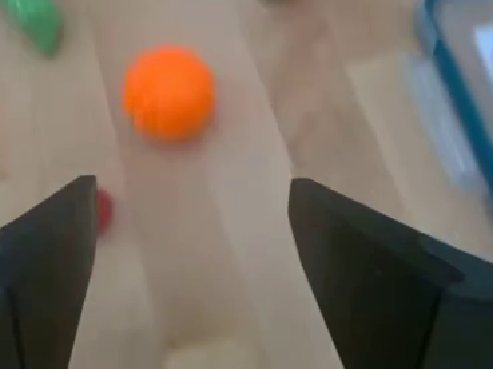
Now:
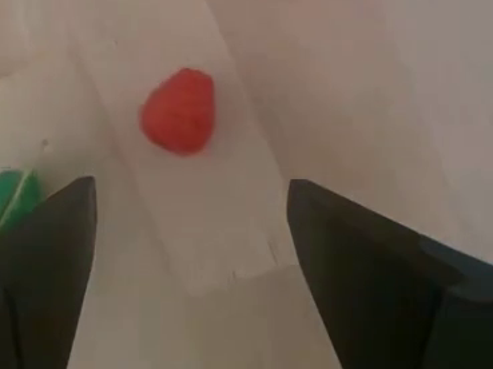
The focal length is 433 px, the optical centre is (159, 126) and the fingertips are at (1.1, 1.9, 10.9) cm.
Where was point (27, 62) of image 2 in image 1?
[13, 174]
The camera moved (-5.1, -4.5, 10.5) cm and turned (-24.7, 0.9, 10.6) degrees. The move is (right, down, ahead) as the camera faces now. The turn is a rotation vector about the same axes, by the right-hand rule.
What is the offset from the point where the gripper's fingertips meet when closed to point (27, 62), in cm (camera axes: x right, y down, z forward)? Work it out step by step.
Same point in image 1: (13, 174)
Lens distortion: small
Corrected for the turn = (13, 174) rotated by (24.7, -0.9, -10.6) degrees = (-6, 12)
Parallax in y = 12 − 62 = -50 px
Pixels from centre = 12 − 126 = -114 px
Depth = (focal length × move down − pixels from centre × move ahead) ÷ parallax = (433 × (-4.5) − (-114) × 10.5) ÷ (-50) = (-1948.5 − (-1197)) ÷ (-50) = -751.5 ÷ (-50) = 15.0 cm
Right of the camera = (x − centre x) × depth ÷ focal length = (27 − 159) × 15.0 ÷ 433 = -4.6 cm
Down from the camera = (y − centre y) × depth ÷ focal length = (62 − 126) × 15.0 ÷ 433 = -2.2 cm
From the fingertips = (right, down, depth) − fingertips = (-4.6, -2.2, 15.0) − (1.1, 1.9, 10.9) = (-5.7, -4.1, 4.1) cm
Is that point where the fingertips would close? no
